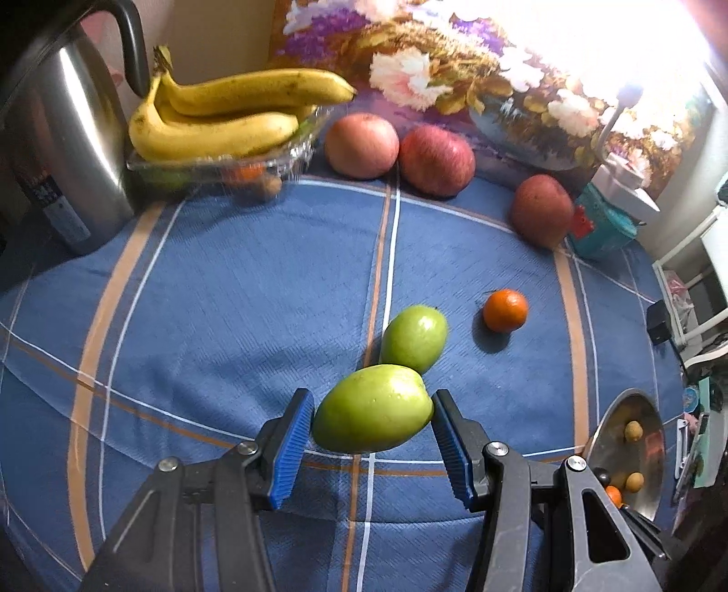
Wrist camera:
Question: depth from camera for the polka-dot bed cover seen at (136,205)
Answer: Polka-dot bed cover not visible

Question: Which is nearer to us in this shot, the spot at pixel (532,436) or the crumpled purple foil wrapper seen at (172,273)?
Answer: No crumpled purple foil wrapper visible

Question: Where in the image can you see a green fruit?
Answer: (373,410)

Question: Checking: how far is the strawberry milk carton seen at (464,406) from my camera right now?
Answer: Strawberry milk carton not visible

